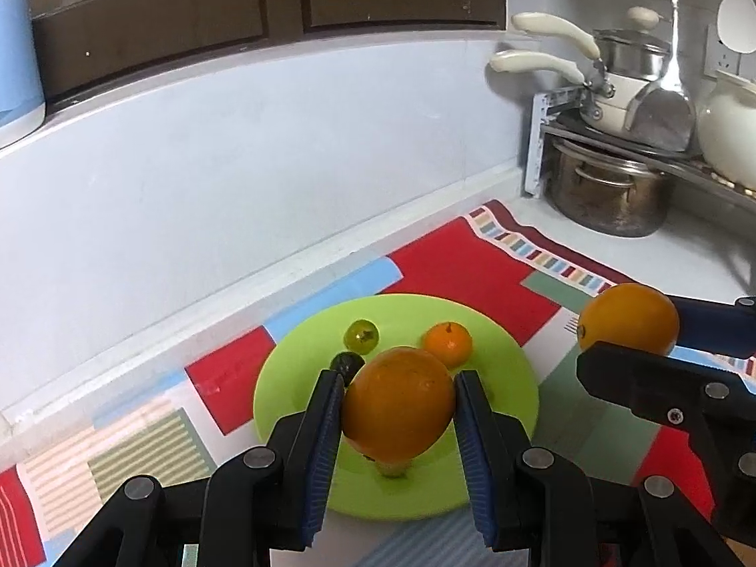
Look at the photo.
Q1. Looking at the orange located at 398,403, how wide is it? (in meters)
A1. Best guess: 0.035 m.

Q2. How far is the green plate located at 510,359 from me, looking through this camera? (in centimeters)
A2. Estimated at 32.8 cm.

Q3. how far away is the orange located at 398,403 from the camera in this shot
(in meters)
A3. The orange located at 398,403 sits about 0.104 m away.

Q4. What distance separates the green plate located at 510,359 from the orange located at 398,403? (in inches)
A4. Straight line: 9.7 in.

